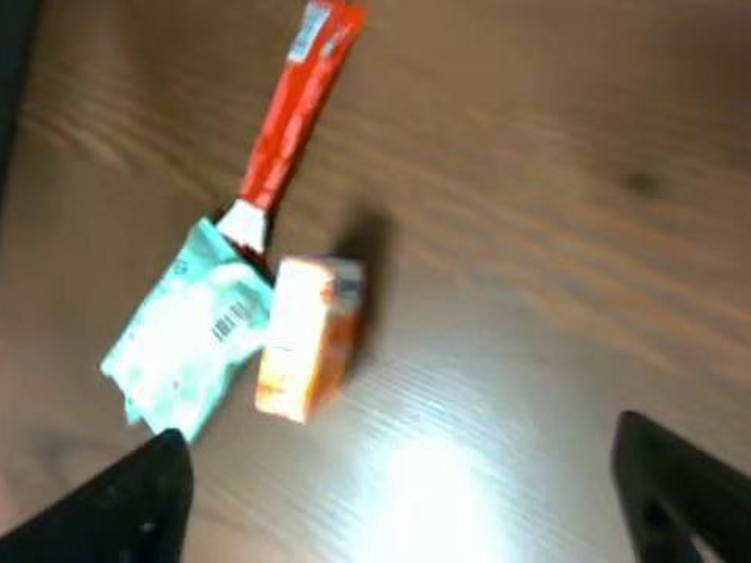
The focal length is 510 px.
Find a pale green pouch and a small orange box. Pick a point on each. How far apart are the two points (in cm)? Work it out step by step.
Pale green pouch: at (188, 337), depth ~ 29.1 cm
Small orange box: at (311, 337), depth ~ 23.2 cm
Offset across the image ~ 8.0 cm
Depth offset = 29.1 - 23.2 = 5.9 cm
Total distance = sqrt(offset across the image**2 + depth offset**2) = sqrt(8.0**2 + 5.9**2) = 9.9 cm
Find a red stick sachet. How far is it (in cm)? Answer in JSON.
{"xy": [292, 107], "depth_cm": 28.1}
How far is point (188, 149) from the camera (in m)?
0.322
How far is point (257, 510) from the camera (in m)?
0.308
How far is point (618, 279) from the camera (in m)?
0.231
